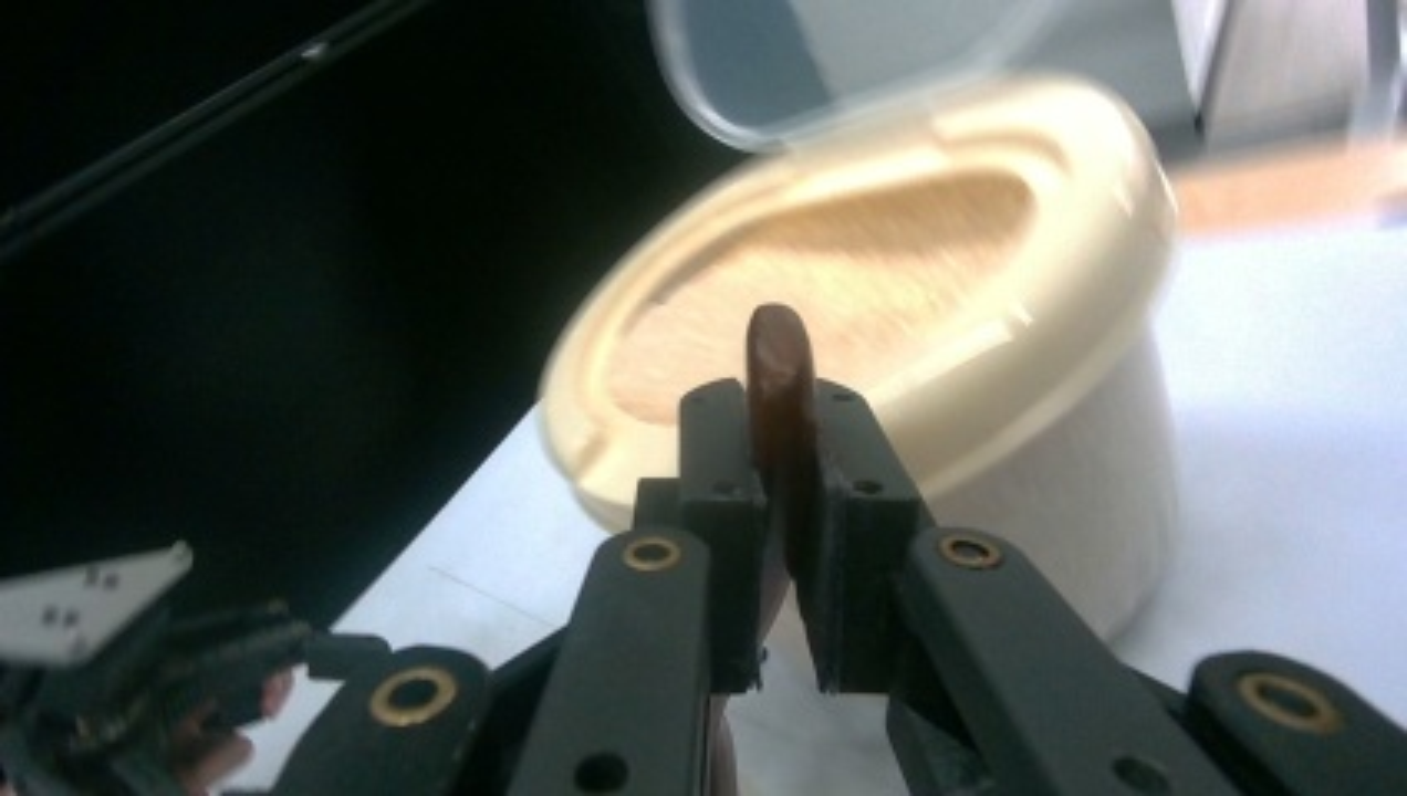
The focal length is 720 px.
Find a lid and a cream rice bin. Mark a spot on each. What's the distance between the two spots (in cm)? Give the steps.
Lid: pixel (778, 64), depth ≈ 164.5 cm
Cream rice bin: pixel (954, 230), depth ≈ 24.1 cm
Offset in the image plane ≈ 71.1 cm
Depth offset = 164.5 − 24.1 = 140.4 cm
Total distance = √(offset in the image plane² + depth offset²) = √(71.1² + 140.4²) = 157.4 cm
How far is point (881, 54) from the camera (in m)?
1.775
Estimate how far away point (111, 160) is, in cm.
90.9
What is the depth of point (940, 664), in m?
0.064
